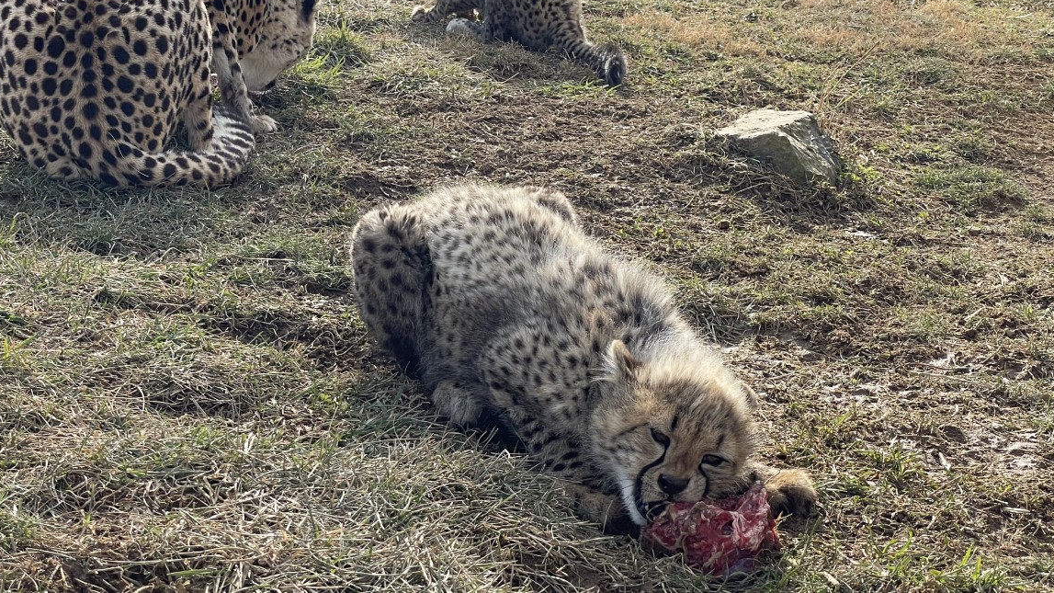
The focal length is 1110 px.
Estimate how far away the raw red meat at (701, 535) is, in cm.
284.8
